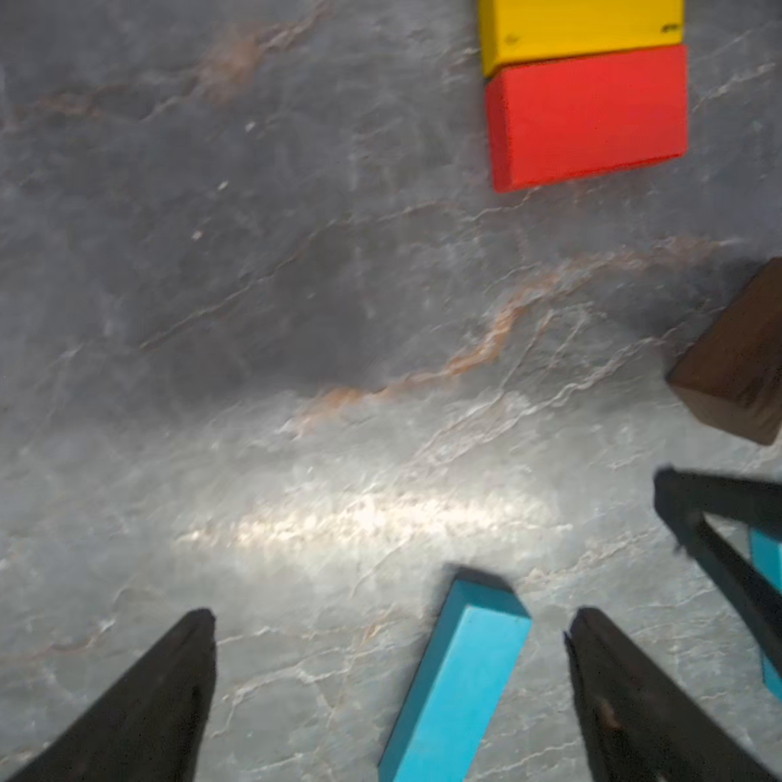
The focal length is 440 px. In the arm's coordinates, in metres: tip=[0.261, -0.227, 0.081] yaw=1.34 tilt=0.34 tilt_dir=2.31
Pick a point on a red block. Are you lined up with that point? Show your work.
Red block: at (584, 115)
Spot straight below the gripper: (348, 497)
Offset right in the picture ~ 0.070 m
Offset up in the picture ~ 0.117 m
Picture right, in the arm's axes = (cos(yaw), sin(yaw)) = (cos(1.34), sin(1.34)) = (0.229, 0.973)
Picture up, in the arm's axes = (-sin(yaw), cos(yaw)) = (-0.973, 0.229)
Move = offset right * picture right + offset up * picture up = 0.070 * (0.229, 0.973) + 0.117 * (-0.973, 0.229) = (-0.098, 0.095) m
Target = tip + move = (0.261, -0.227) + (-0.098, 0.095) = (0.163, -0.132) m
Distance to move = sqrt((-0.098)**2 + 0.095**2) = 0.136 m
Lined up (within 0.02 m)? 0.136 >= 0.02, so no
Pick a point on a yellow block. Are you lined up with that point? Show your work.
Yellow block: at (528, 30)
Spot straight below the gripper: (348, 497)
Offset right in the picture ~ 0.051 m
Offset up in the picture ~ 0.136 m
Picture right, in the arm's axes = (cos(yaw), sin(yaw)) = (cos(1.34), sin(1.34)) = (0.229, 0.973)
Picture up, in the arm's axes = (-sin(yaw), cos(yaw)) = (-0.973, 0.229)
Move = offset right * picture right + offset up * picture up = 0.051 * (0.229, 0.973) + 0.136 * (-0.973, 0.229) = (-0.121, 0.081) m
Target = tip + move = (0.261, -0.227) + (-0.121, 0.081) = (0.140, -0.146) m
Distance to move = sqrt((-0.121)**2 + 0.081**2) = 0.146 m
Lined up (within 0.02 m)? 0.146 >= 0.02, so no
